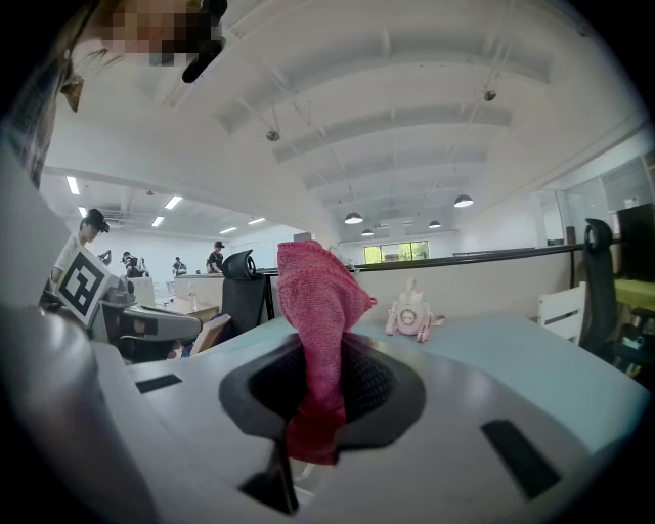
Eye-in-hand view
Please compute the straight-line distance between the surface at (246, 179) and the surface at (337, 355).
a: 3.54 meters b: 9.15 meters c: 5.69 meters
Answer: a
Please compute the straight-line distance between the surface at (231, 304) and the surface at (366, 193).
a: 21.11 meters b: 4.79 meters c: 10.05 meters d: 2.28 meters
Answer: b
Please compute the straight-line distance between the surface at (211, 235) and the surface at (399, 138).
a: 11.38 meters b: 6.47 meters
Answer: b
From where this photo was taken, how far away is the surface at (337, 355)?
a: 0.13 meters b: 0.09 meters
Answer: b
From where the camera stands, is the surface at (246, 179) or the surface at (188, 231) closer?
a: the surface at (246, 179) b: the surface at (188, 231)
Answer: a
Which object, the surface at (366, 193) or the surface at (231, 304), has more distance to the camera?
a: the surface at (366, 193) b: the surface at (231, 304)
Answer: a
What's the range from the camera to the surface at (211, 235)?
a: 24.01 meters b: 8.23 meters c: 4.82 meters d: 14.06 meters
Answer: c
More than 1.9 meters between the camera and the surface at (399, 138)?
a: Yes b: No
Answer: a
